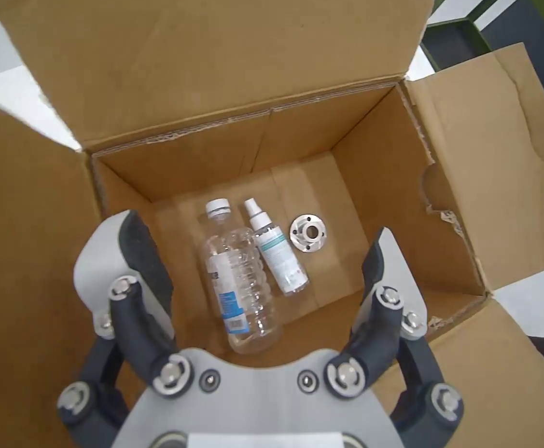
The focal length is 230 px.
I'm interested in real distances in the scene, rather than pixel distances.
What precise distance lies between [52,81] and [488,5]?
1241mm

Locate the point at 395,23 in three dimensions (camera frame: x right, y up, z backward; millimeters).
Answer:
(104, 167, -181)

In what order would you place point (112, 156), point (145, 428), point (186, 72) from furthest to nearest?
point (112, 156), point (186, 72), point (145, 428)

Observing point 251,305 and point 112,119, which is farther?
point 251,305

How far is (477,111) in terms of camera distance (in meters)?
0.216

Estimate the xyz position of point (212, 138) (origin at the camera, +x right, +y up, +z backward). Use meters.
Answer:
(-0.055, 0.079, -0.207)

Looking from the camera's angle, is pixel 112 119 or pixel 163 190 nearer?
pixel 112 119

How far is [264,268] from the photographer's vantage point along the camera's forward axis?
0.323 meters

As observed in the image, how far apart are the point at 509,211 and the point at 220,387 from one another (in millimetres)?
285

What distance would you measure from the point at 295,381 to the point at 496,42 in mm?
1586

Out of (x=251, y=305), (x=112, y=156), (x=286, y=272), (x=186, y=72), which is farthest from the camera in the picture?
(x=286, y=272)

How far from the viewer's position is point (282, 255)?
0.988 feet

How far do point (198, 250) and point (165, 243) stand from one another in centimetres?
4.5

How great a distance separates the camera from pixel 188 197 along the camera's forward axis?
1.044ft

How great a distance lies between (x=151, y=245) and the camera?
0.106 m

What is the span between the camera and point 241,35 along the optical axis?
0.144m

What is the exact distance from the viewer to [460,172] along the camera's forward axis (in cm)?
21.7

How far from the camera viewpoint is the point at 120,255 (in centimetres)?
7.9

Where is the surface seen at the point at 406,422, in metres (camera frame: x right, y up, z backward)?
(0.037, -0.055, -0.062)

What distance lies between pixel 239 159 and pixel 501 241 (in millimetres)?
276

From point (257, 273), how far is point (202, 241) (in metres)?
0.093

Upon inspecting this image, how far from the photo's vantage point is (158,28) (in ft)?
0.397

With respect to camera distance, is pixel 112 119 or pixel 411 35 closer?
pixel 112 119
